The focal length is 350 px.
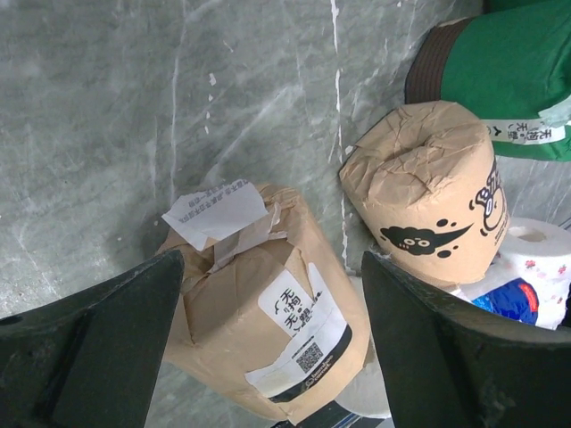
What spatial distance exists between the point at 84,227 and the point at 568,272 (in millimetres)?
479

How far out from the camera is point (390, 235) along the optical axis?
0.266 metres

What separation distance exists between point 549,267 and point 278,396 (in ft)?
1.168

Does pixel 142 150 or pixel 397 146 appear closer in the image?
pixel 142 150

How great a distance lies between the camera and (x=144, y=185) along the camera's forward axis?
210mm

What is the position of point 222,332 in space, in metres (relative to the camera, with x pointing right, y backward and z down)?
(-0.027, -0.152, 0.051)

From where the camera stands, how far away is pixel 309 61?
24.7cm

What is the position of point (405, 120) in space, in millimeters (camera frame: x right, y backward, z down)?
(94, -272, -75)

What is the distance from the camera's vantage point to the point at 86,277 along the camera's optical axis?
20.7 centimetres

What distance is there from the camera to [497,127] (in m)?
0.256

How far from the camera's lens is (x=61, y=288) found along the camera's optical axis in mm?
201

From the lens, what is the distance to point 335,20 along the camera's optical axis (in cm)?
24.9

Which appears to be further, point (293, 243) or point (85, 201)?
point (85, 201)

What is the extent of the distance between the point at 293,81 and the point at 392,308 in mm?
181

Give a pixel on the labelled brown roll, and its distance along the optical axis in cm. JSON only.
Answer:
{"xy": [259, 330], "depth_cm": 16.0}

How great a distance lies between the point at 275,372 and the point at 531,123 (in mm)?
232

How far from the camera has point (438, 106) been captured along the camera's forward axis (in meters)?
0.262

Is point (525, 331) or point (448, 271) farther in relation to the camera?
point (448, 271)
